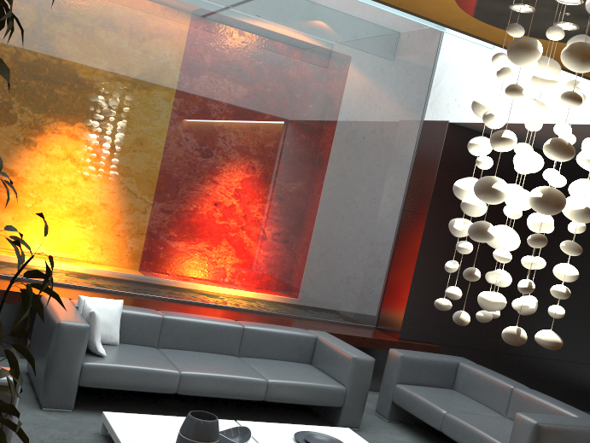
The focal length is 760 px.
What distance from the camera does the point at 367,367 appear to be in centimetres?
651

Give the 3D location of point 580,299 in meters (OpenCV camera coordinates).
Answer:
(3.49, 0.95, 9.32)

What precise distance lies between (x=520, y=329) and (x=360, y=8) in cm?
558

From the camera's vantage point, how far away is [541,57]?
347 cm

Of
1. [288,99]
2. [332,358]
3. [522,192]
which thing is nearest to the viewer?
[522,192]

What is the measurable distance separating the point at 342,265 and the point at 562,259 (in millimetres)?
2771

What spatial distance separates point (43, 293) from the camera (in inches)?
255

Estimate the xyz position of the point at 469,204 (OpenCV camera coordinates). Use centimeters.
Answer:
(78, -8, 340)

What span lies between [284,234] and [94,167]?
82.7 inches

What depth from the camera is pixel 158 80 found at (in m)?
7.19

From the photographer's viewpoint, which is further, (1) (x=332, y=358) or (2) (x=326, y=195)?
(2) (x=326, y=195)

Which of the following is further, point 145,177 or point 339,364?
point 145,177

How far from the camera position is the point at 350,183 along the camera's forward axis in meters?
8.25

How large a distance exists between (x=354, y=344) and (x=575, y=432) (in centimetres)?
266

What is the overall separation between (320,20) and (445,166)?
2.02 m

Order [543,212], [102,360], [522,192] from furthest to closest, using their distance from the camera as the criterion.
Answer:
[102,360]
[522,192]
[543,212]

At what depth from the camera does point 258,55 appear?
7.60 metres

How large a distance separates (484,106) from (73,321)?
333 centimetres

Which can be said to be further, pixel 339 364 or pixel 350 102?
pixel 350 102

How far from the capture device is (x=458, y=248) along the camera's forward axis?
3.42m

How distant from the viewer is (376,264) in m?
8.53

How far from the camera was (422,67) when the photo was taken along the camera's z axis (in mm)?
8465

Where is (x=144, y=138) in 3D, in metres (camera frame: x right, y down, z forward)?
(-1.43, -0.79, 7.20)
